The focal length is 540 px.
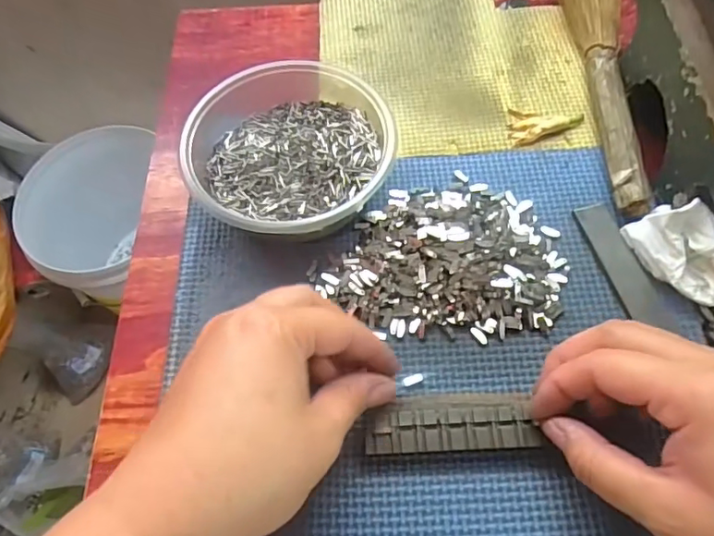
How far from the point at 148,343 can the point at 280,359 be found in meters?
0.139

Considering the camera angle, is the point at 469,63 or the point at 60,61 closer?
the point at 469,63

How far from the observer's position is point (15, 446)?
852 mm

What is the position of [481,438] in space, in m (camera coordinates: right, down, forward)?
(0.056, 0.077, 0.246)

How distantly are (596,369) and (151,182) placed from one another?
0.276 meters

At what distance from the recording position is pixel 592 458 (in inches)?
8.47

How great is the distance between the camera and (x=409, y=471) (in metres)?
0.250

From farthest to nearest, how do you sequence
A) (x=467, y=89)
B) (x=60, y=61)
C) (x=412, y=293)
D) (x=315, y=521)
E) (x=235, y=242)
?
(x=60, y=61) → (x=467, y=89) → (x=235, y=242) → (x=412, y=293) → (x=315, y=521)

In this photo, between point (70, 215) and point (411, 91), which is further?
point (70, 215)

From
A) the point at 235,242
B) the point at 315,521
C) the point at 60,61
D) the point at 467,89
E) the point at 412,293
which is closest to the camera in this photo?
the point at 315,521

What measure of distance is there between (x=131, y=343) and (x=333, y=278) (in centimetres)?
11.9

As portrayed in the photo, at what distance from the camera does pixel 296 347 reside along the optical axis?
201 mm

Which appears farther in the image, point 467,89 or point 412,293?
point 467,89

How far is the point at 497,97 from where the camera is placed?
35.9 cm

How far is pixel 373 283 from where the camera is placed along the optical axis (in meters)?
0.285

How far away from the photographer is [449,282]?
0.283m

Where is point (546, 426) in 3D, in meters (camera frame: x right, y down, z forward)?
(0.082, 0.069, 0.238)

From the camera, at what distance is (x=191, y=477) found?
169 millimetres

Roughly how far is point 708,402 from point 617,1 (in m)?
0.306

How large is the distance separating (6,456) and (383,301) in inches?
33.16

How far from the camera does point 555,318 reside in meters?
0.283

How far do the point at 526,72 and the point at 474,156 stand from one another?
8.2 centimetres

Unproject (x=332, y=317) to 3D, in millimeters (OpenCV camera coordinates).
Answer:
(-10, 20, 220)
